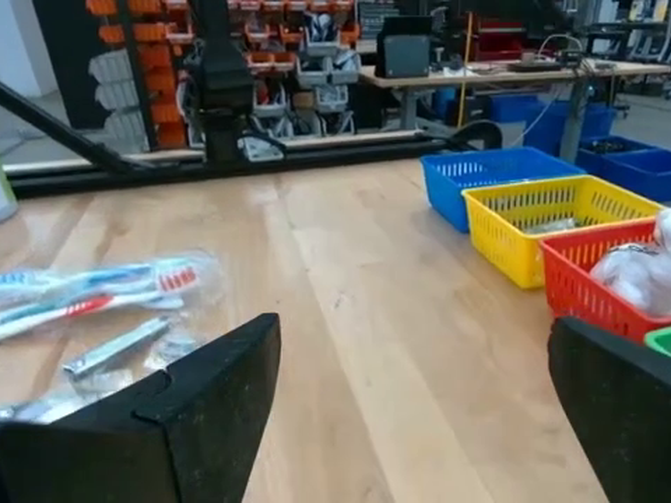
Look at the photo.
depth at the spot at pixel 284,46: 210.2 cm
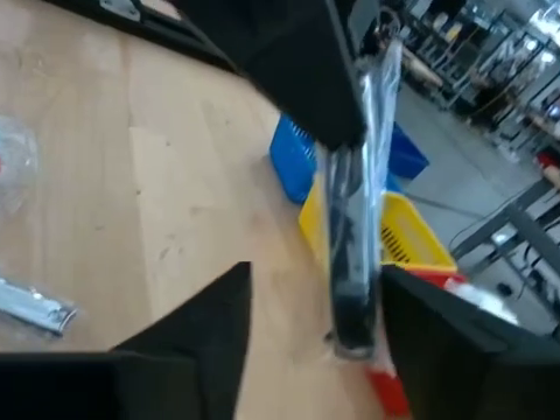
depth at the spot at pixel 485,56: 519.2 cm
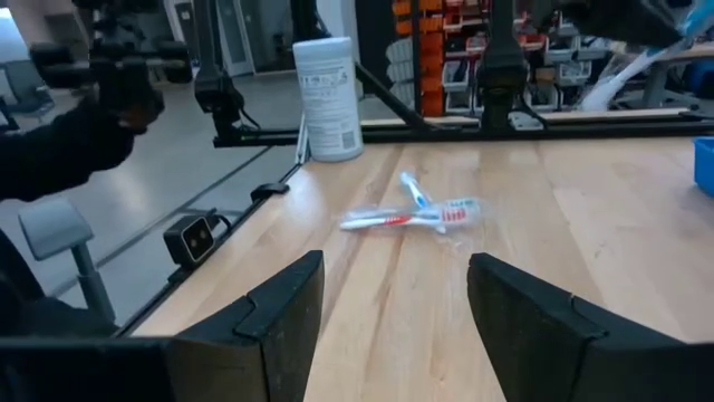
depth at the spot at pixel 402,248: 40.8 cm
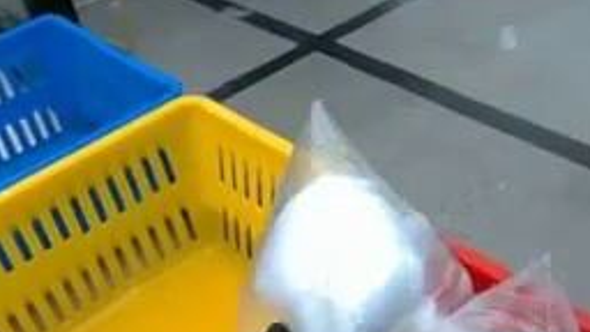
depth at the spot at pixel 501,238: 146.3 cm
